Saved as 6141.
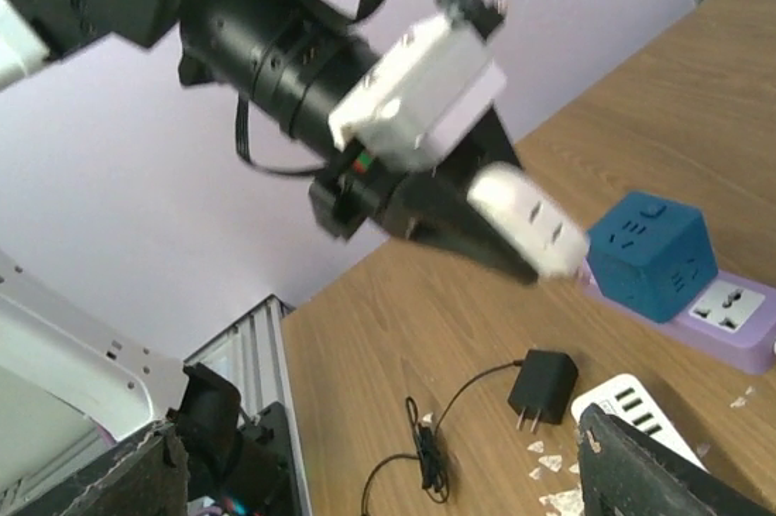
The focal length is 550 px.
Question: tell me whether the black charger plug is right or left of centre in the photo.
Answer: Right.

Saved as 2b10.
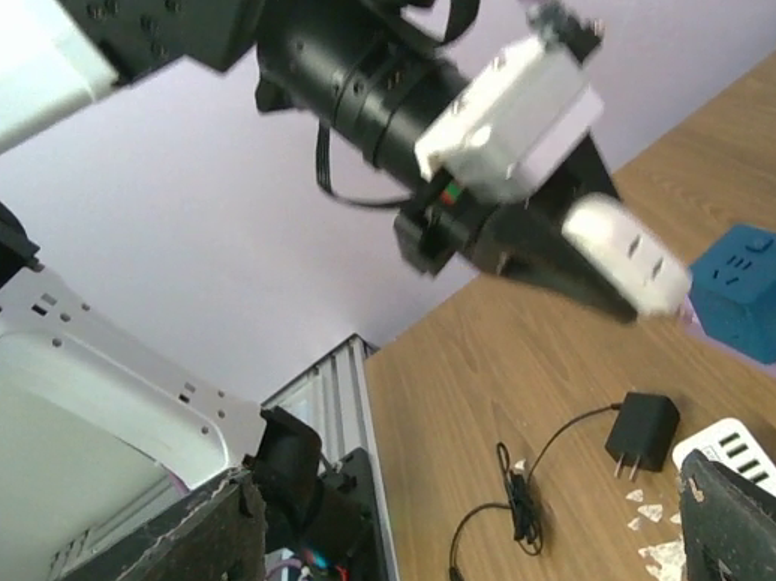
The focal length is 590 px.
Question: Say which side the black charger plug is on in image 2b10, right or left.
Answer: Right.

